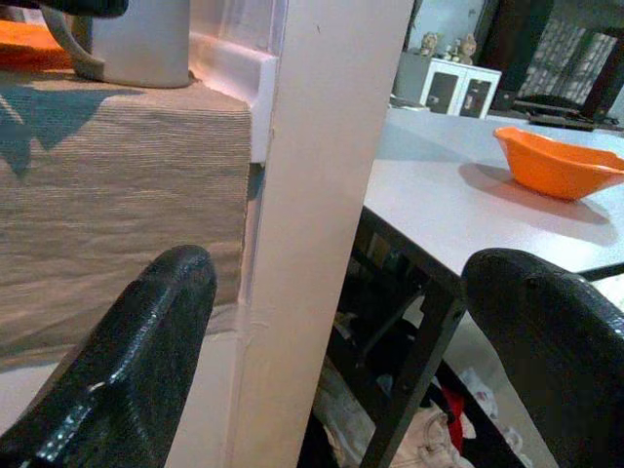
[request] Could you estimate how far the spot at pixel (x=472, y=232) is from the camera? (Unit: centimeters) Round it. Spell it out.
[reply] thirty-seven centimetres
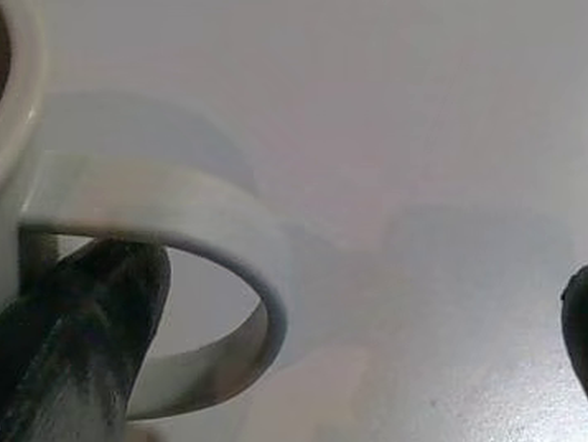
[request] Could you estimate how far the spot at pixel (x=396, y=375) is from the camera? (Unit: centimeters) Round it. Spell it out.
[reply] fourteen centimetres
